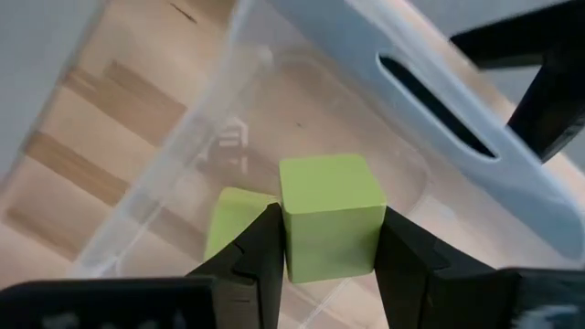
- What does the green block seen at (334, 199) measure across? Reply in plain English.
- The width across the green block seen at (334, 199) works out to 27mm.
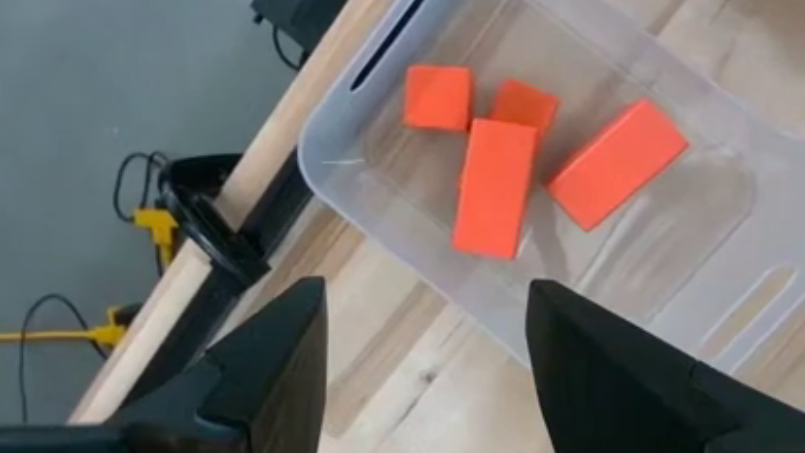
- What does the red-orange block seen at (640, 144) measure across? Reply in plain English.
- The width across the red-orange block seen at (640, 144) works out to 30mm.
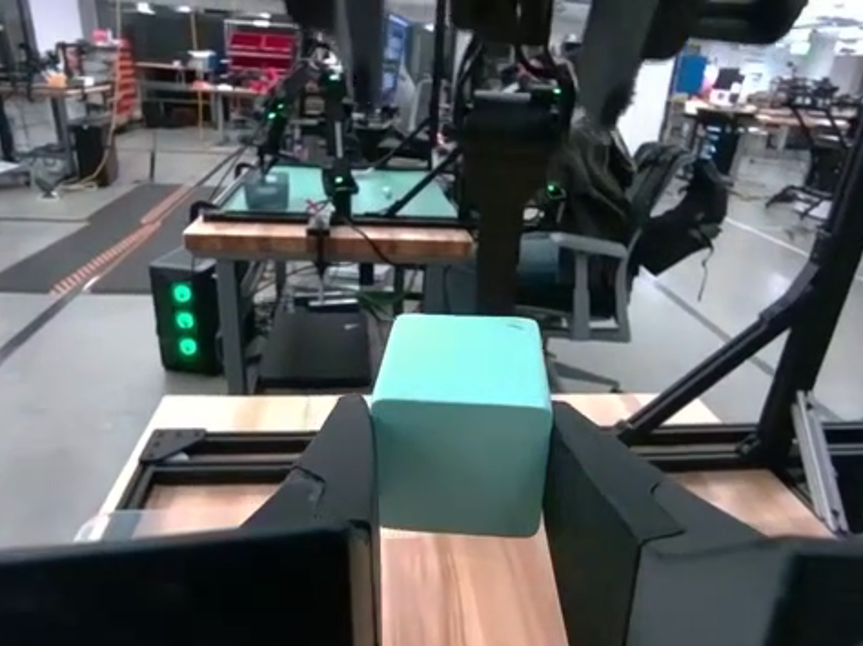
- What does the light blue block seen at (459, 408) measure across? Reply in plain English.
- The width across the light blue block seen at (459, 408) works out to 29mm.
